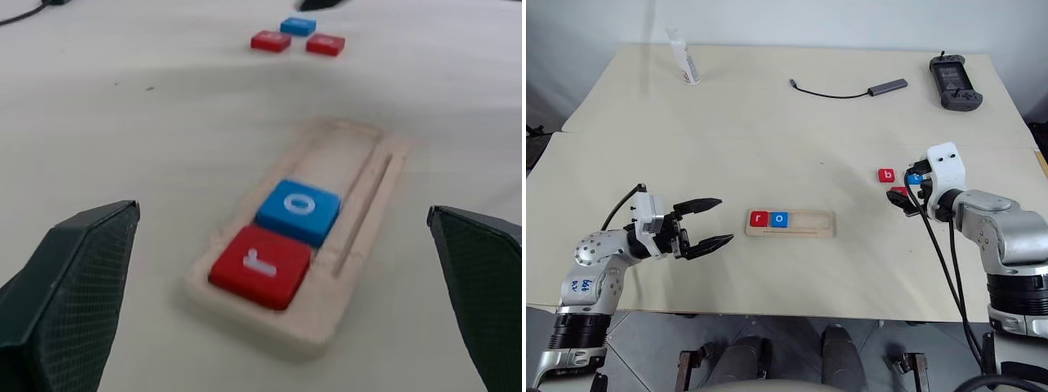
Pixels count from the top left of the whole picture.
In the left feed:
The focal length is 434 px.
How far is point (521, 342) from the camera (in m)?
0.068
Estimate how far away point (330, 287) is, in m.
0.170
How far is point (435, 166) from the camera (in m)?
0.255
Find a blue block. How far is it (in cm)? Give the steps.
Location: (298, 25)
Edges: (281, 24), (315, 29)
Apparent span = sqrt((315 - 281)^2 + (29 - 24)^2) = 34 px
Physical span ≈ 3.5 cm
Depth = focal length * physical span / apparent span = 434 * 3.5 / 34 = 44.7 cm
